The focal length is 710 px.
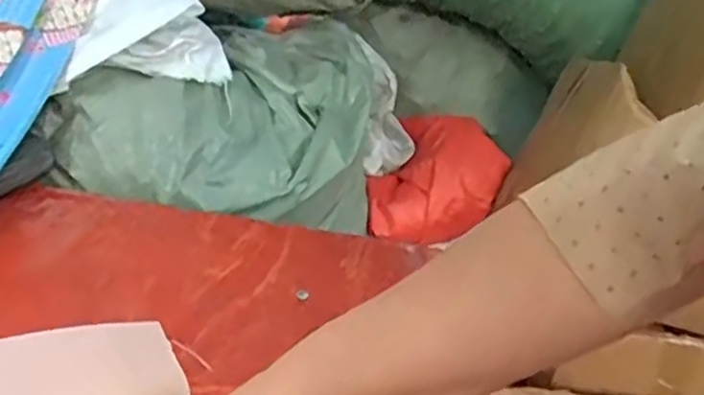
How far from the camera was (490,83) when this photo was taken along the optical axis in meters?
1.216

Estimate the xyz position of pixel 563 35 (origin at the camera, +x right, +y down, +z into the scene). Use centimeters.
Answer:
(33.0, -25.2, 110.8)

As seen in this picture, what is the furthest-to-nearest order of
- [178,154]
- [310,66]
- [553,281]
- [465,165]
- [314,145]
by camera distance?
1. [465,165]
2. [310,66]
3. [314,145]
4. [178,154]
5. [553,281]

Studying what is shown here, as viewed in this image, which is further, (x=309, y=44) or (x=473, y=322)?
(x=309, y=44)

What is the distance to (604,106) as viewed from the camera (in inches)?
35.81

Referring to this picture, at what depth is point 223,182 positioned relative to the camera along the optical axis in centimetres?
73.8

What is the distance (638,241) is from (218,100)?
58.9cm

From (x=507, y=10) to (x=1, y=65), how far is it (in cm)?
75.1

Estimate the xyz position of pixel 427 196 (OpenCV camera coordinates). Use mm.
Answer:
(115, -2, 1086)

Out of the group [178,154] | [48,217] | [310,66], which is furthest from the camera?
[310,66]

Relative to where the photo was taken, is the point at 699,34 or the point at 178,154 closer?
the point at 178,154

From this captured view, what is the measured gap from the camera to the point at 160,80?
75.0 centimetres

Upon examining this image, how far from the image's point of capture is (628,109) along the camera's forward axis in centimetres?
87.8

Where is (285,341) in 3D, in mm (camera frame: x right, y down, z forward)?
(-50, 109, 537)

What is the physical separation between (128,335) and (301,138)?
1.664 ft

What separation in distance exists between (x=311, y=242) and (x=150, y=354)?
0.312 meters

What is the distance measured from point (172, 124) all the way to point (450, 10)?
2.030 ft

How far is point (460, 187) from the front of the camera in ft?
3.541

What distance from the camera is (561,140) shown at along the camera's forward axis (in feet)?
3.241

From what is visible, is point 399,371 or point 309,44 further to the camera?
point 309,44

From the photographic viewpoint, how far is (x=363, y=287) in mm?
594

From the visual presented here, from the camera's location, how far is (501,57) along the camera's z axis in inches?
47.03

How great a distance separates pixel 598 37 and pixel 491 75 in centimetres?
18.1
